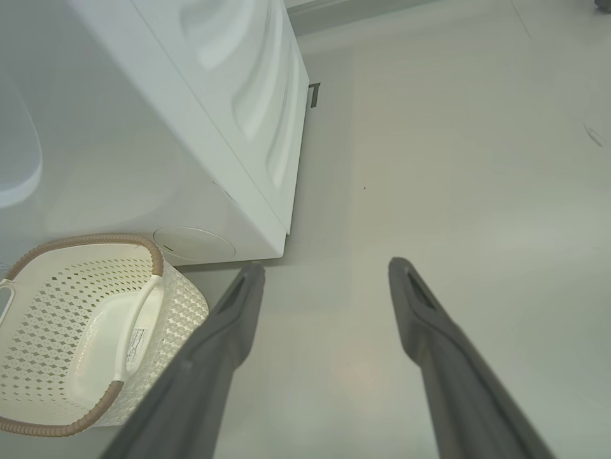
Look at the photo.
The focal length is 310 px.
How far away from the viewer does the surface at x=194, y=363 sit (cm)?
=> 7.0 centimeters
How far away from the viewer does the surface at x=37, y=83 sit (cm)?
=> 23.3 centimeters
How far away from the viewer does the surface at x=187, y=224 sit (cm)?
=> 40.0 centimeters
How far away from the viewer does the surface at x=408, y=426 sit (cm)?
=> 33.3 centimeters
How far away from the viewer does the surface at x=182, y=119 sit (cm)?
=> 28.0 centimeters
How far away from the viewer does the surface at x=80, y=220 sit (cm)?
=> 41.7 centimeters
